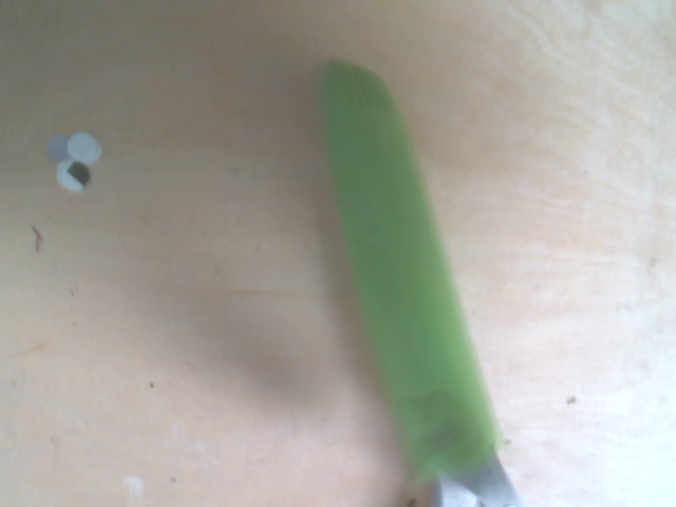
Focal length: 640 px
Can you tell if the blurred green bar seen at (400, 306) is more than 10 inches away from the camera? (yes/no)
no

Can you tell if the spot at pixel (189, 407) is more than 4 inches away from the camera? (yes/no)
yes

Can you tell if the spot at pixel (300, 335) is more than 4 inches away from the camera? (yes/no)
yes

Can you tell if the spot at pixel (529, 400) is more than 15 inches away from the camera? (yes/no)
no

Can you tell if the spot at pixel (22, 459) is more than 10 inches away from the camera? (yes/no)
no

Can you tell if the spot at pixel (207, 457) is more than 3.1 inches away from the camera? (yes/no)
yes

